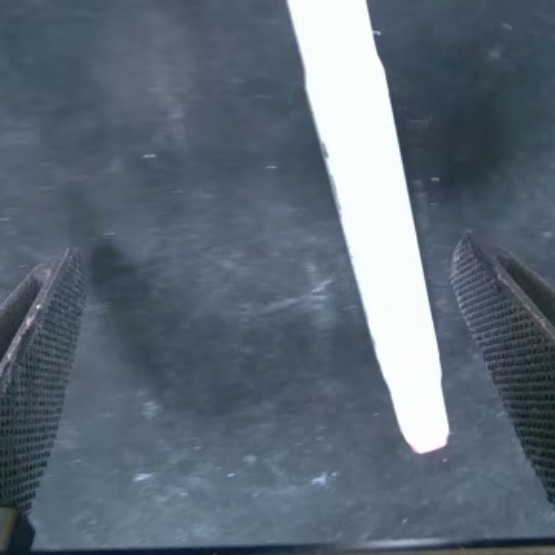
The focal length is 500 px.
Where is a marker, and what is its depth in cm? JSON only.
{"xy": [370, 216], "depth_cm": 13.6}
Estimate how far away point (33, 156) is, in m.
0.122
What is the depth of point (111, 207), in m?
0.129
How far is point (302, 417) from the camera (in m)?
0.165
